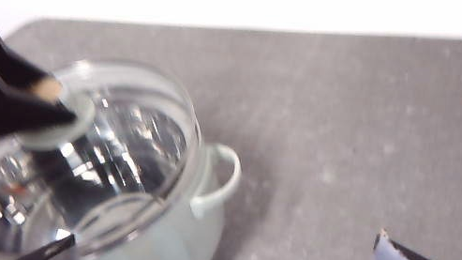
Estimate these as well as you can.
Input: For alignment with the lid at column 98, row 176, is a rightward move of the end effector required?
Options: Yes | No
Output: No
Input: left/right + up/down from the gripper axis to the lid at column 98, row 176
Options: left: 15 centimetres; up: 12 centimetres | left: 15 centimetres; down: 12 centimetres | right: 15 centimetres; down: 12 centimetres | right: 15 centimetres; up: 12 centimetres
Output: left: 15 centimetres; down: 12 centimetres
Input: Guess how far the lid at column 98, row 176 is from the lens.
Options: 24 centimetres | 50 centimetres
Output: 50 centimetres
